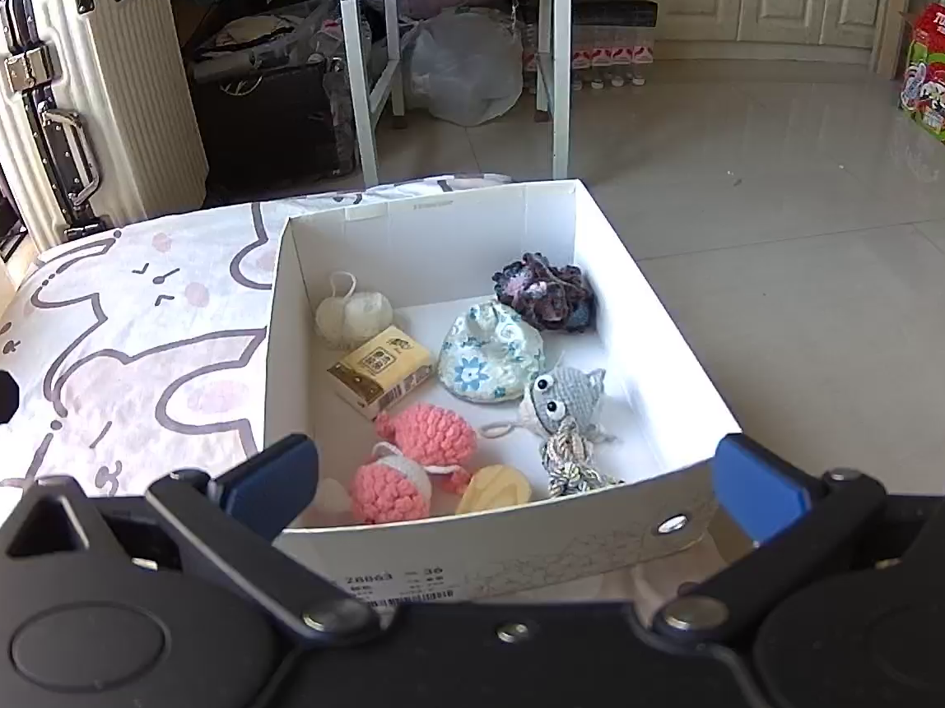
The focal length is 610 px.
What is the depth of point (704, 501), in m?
0.335
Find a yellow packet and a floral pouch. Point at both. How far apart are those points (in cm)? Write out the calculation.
Yellow packet: at (383, 372), depth ≈ 47.8 cm
Floral pouch: at (494, 353), depth ≈ 49.5 cm
Offset across the image ≈ 9.0 cm
Depth offset = 49.5 − 47.8 = 1.7 cm
Total distance = √(offset across the image² + depth offset²) = √(9.0² + 1.7²) = 9.2 cm
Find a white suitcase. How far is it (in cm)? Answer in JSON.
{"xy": [89, 79], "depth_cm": 61.2}
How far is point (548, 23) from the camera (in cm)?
124.0
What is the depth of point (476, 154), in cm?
124.5
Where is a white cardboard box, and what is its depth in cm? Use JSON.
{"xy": [425, 210], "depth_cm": 52.9}
